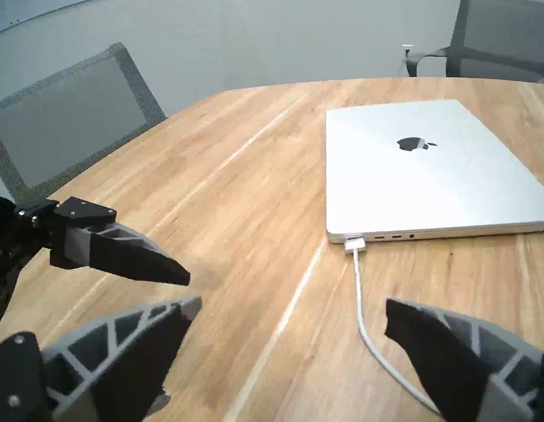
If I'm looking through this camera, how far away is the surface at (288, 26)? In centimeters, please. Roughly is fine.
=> It's about 225 cm away.
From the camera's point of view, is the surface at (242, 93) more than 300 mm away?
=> Yep.
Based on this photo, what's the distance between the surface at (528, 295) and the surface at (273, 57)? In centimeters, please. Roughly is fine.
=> It comes to 267 cm.
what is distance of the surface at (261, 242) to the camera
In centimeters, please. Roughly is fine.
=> That's 28 cm.
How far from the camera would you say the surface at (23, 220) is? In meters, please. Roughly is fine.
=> It's roughly 0.14 m from the lens.
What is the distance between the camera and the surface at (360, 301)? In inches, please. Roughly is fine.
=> I'd estimate 8 in.
